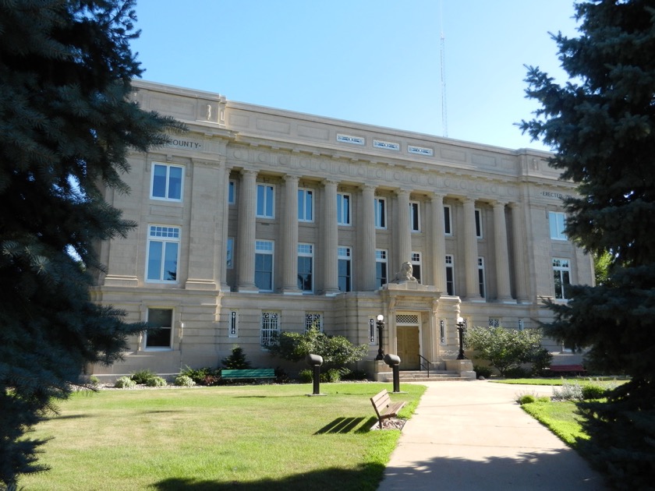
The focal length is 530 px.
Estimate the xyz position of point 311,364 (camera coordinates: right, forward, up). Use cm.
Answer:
(-53, 1773, -395)

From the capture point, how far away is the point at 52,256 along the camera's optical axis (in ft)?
17.5

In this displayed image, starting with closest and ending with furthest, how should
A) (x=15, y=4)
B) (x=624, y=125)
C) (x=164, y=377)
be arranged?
(x=15, y=4) → (x=624, y=125) → (x=164, y=377)

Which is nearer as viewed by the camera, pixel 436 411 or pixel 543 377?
pixel 436 411

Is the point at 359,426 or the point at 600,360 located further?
the point at 359,426

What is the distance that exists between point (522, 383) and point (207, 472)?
2198 cm

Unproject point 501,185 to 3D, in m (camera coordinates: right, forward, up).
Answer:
(13.21, 40.44, 4.52)

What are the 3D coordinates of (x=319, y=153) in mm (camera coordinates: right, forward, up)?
(-539, 35156, 6088)

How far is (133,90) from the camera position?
7051 millimetres

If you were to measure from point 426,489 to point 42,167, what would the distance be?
19.3ft

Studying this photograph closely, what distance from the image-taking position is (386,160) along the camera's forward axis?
36812mm

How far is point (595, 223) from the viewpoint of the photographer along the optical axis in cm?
755

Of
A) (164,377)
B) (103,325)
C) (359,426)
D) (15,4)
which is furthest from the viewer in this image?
(164,377)

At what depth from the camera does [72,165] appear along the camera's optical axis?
597 centimetres

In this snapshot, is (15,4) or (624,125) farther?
(624,125)

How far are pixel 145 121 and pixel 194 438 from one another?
21.5 feet

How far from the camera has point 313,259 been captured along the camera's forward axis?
116 ft

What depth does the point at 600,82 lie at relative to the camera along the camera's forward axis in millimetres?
8359

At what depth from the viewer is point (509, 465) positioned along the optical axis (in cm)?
829

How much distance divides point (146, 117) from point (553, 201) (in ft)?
133

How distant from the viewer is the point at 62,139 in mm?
5176

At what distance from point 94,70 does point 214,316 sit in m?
24.9

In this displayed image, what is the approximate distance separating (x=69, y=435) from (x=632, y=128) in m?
11.1
